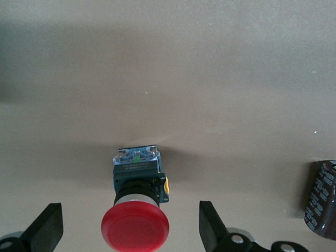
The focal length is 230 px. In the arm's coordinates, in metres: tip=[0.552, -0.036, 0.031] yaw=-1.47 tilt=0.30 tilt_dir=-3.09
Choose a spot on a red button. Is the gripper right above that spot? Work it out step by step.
Red button: at (135, 228)
Where the gripper would land: (132, 207)
Error right in the image ≈ 0.005 m
Error up in the image ≈ 0.018 m, after correcting for the viewing angle (in raw pixels, the point is below the landing spot)
Image right, in the arm's axes = (cos(yaw), sin(yaw)) = (cos(-1.47), sin(-1.47)) = (0.101, -0.995)
Image up, in the arm's axes = (-sin(yaw), cos(yaw)) = (0.995, 0.101)
Move = error right · image right + error up · image up = 0.005 · (0.101, -0.995) + 0.018 · (0.995, 0.101) = (0.018, -0.003) m
Goal = tip + move = (0.552, -0.036) + (0.018, -0.003) = (0.570, -0.039) m
Distance to move = √(0.018² + (-0.003)²) = 0.018 m
Lined up (within 0.02 m)? 0.018 < 0.02, so yes
